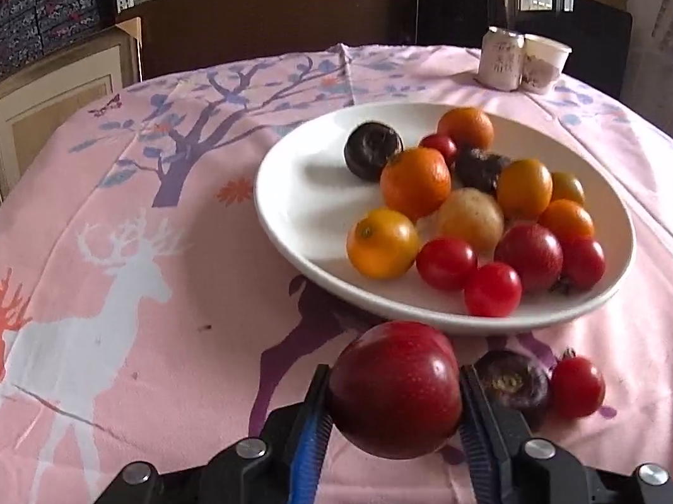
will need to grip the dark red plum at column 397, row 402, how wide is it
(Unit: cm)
about 3 cm
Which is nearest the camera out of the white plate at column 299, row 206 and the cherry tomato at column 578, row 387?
the cherry tomato
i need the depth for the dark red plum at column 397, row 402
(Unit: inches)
about 4 in
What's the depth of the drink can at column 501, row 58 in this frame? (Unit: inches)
about 19 in
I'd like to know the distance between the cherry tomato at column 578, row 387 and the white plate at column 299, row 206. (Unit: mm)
about 192 mm
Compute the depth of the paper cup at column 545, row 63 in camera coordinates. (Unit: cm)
about 48 cm
